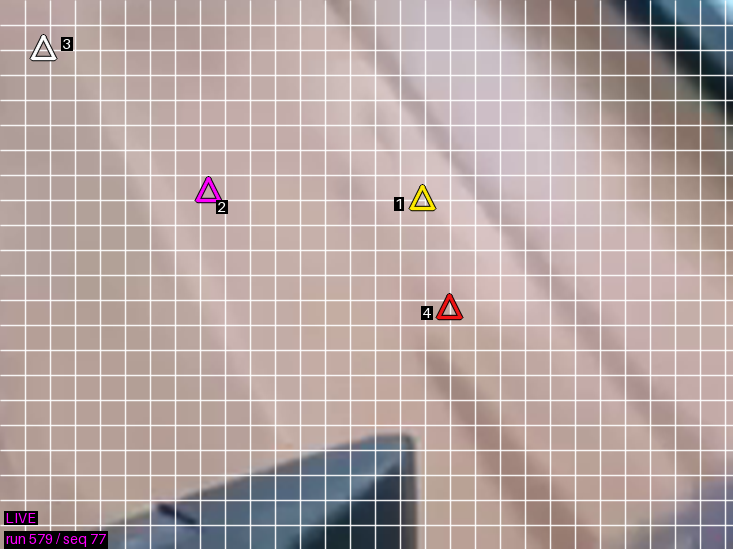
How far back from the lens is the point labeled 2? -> The camera is 36.1 centimetres from the point labeled 2.
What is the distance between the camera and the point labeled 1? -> About 36.5 centimetres.
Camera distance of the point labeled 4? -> 33.8 centimetres from the camera.
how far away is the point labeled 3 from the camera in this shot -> Around 39.6 centimetres.
